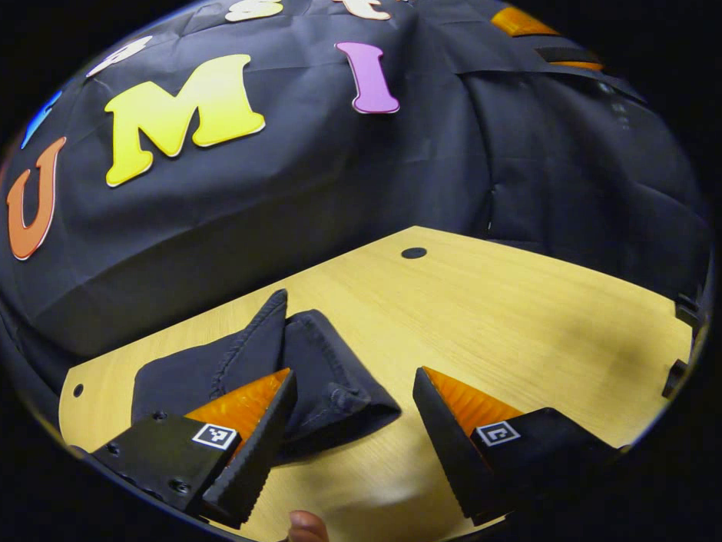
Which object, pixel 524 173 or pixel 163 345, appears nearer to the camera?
pixel 163 345

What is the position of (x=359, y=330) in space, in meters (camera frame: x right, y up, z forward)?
(-0.002, -0.091, 0.323)

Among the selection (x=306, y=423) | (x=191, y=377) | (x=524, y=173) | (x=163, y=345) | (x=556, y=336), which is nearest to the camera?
(x=306, y=423)

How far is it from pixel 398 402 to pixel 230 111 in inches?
24.62

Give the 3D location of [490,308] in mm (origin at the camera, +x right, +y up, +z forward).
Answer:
(174, -56, 295)

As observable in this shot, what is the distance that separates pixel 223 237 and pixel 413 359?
0.437 metres

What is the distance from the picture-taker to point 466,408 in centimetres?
9.0

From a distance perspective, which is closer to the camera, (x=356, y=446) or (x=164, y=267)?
(x=356, y=446)

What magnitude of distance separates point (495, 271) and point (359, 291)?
23.8 centimetres

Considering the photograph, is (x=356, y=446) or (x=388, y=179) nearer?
(x=356, y=446)

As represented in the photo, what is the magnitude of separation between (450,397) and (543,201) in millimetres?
775

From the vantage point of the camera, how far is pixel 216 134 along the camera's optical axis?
1.199 ft

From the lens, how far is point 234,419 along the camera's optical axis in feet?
0.258

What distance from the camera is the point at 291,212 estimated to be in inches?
20.00

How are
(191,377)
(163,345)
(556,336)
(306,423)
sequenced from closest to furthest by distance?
1. (306,423)
2. (556,336)
3. (191,377)
4. (163,345)

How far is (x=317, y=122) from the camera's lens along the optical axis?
0.464 metres

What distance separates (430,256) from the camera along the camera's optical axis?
1.602ft

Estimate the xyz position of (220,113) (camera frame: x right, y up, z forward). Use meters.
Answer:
(-0.288, 0.374, 0.347)

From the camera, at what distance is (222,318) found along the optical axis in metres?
0.430

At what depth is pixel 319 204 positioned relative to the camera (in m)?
0.536

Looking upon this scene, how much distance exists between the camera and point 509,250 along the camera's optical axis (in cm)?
43.1

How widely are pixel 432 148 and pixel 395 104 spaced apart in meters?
0.187

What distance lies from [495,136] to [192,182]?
2.798ft
